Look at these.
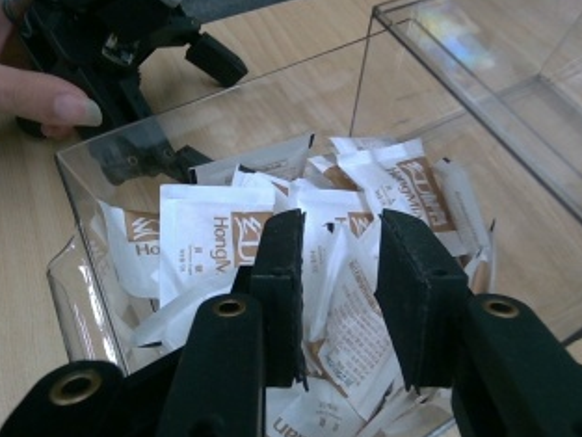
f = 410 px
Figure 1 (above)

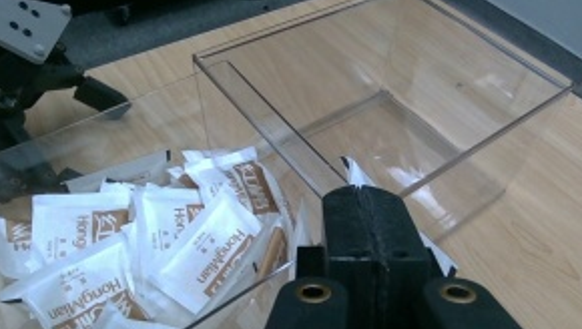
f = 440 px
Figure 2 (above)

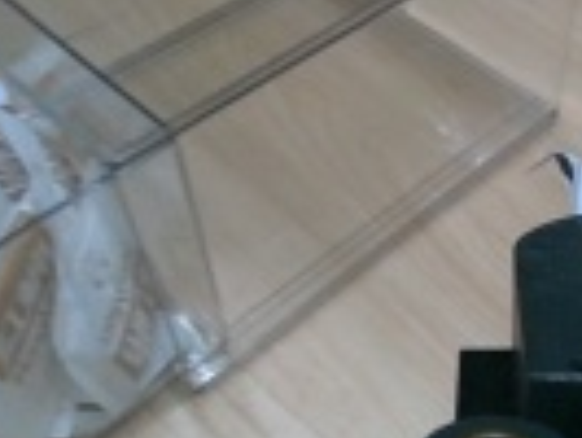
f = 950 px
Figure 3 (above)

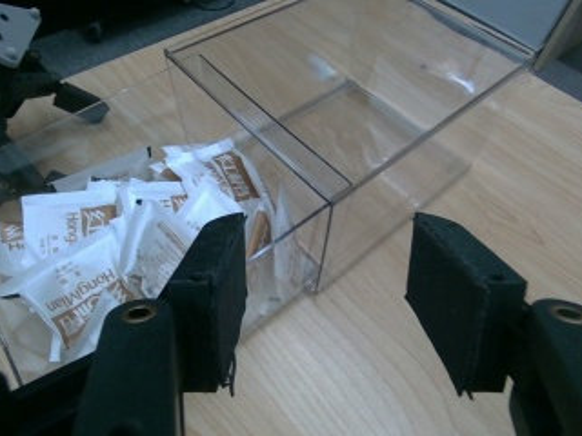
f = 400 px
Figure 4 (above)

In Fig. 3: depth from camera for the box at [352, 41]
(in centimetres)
I'd estimate 27.1 cm.

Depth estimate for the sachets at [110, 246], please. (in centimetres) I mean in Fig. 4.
That's 21.2 cm.

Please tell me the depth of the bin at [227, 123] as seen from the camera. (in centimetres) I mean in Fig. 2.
It's about 27.6 cm away.

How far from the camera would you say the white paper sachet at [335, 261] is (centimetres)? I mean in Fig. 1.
It's roughly 14.5 cm from the lens.

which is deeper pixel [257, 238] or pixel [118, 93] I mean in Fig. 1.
Pixel [118, 93] lies farther out.

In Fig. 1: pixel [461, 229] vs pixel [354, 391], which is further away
I'd go with pixel [461, 229].

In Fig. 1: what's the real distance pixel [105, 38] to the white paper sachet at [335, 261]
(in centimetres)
16.3 cm or so.

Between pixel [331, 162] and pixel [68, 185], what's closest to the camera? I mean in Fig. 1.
Closer: pixel [68, 185]

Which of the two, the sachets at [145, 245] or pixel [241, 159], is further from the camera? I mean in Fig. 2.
Pixel [241, 159] is further.

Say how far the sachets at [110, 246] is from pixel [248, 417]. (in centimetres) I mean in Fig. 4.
Roughly 12.8 cm.

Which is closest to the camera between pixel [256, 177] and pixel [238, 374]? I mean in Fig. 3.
Pixel [256, 177], by the look of it.

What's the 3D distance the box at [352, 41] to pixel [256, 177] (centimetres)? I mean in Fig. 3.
Roughly 4.7 cm in a straight line.

